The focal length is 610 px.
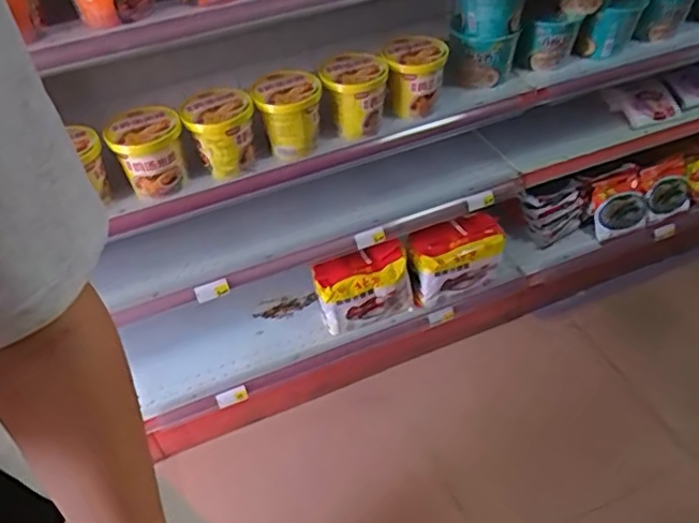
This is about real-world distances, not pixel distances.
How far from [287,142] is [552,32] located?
1.706 ft

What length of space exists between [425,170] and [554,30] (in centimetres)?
37.9

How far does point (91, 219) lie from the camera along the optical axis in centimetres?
33.2

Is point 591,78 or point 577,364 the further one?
point 577,364

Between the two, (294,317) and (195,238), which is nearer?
(195,238)

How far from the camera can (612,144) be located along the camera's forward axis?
1355 mm

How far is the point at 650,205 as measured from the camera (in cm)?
140.8

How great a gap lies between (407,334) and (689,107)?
0.775 m

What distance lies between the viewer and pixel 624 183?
4.550 ft

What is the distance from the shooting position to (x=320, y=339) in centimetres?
130.8

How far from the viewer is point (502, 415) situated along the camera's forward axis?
1.460 m

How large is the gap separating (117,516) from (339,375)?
95.7 centimetres

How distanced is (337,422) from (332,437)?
0.037 metres

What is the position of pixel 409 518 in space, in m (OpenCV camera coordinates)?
(0.130, 0.560, 1.337)

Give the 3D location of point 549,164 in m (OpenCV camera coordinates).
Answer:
(0.432, -0.210, 1.324)

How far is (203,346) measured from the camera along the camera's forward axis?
1305 mm

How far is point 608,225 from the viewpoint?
4.580 ft

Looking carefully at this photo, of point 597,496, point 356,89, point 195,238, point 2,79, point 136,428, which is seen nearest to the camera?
point 2,79

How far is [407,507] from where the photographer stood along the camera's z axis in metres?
1.364

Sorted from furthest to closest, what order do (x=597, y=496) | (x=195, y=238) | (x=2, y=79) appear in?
(x=597, y=496), (x=195, y=238), (x=2, y=79)

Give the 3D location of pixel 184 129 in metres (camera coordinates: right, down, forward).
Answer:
(-0.266, -0.214, 0.989)

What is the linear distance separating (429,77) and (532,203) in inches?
18.61

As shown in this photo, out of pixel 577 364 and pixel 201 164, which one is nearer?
pixel 201 164
